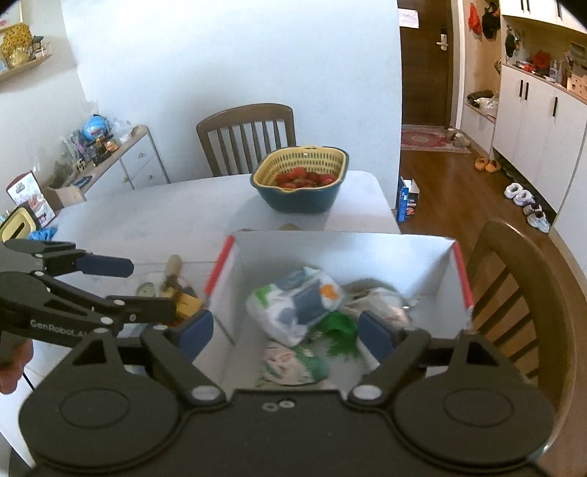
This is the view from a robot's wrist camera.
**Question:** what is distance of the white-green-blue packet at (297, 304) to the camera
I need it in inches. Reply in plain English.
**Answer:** Around 12.0in.

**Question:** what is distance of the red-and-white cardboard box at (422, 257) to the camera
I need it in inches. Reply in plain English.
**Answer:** Around 11.8in.

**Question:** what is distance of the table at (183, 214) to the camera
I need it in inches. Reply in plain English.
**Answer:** Around 22.5in.

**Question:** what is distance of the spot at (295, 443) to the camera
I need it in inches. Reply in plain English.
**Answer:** Around 1.7in.

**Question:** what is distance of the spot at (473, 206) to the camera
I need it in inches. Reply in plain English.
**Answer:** Around 60.8in.

